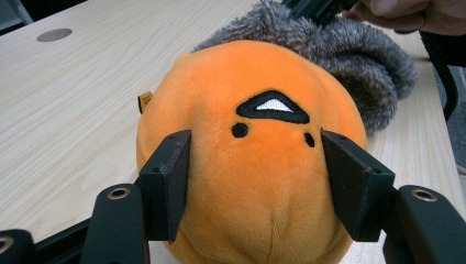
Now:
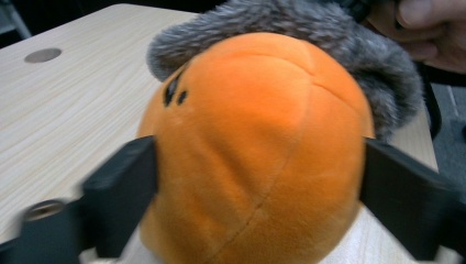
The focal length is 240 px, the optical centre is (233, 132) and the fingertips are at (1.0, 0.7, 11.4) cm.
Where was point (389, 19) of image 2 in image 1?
out of view
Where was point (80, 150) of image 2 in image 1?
[97, 115]
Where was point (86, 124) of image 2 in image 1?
[101, 93]
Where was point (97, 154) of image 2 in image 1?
[113, 118]
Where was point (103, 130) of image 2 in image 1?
[118, 97]
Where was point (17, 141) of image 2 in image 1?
[36, 109]
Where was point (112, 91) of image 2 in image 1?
[124, 64]
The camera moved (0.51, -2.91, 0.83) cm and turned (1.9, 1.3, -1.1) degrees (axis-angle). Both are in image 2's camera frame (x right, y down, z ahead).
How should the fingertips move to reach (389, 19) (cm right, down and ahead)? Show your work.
In image 1: out of view, so can't triangulate
Depth by eye ≈ 15.6 cm
Right of the camera ≈ 10.3 cm
Down from the camera ≈ -7.4 cm
From the fingertips = (right, down, depth) − fingertips = (10.3, -7.4, 15.6) − (1.0, 0.7, 11.4) = (9.3, -8.1, 4.2) cm
Is that point where the fingertips would close? no
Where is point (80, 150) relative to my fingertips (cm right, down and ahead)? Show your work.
In image 1: (97, 115)
Lens distortion: small
With the camera's turn undone = (97, 115) rotated by (-1.9, -1.3, 1.1) degrees = (90, 120)
Disparity in y = 120 − 150 = -30 px
Pixels from centre = 120 − 132 = -12 px
Depth = (focal length × move down − pixels from centre × move ahead) / disparity = (240 × (-2.91) − (-12) × 0.83) / (-30) = (-698.4 − (-9.96)) / (-30) = -688.44 / (-30) = 22.9 cm
Right of the camera = (x − centre x) × depth / focal length = (80 − 233) × 22.9 / 240 = -14.6 cm
Down from the camera = (y − centre y) × depth / focal length = (150 − 132) × 22.9 / 240 = 1.7 cm
From the fingertips = (right, down, depth) − fingertips = (-14.6, 1.7, 22.9) − (1.0, 0.7, 11.4) = (-15.6, 1.0, 11.5) cm
Is that point where the fingertips would close? no
